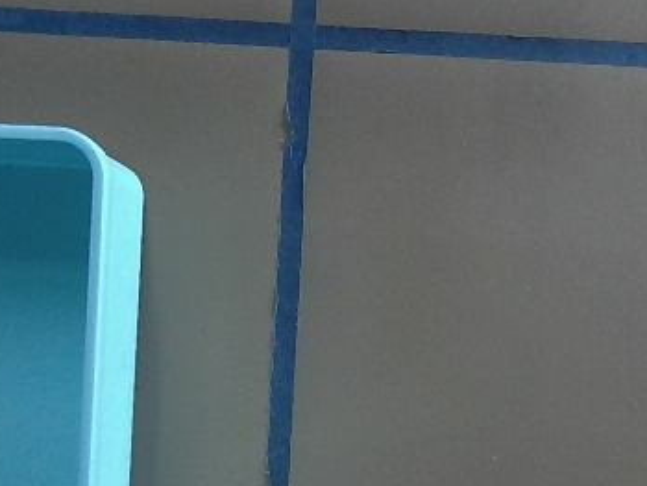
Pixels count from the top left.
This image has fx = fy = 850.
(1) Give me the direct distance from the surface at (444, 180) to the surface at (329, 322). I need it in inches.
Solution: Approx. 3 inches.
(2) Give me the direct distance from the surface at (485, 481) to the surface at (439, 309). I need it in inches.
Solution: Approx. 3 inches.
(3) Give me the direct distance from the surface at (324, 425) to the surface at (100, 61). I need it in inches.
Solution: Approx. 7 inches.
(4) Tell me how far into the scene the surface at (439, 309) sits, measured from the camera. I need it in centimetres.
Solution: Approx. 37 centimetres.
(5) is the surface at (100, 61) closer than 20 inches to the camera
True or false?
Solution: True.
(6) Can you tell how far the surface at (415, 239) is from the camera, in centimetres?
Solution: Approx. 37 centimetres.
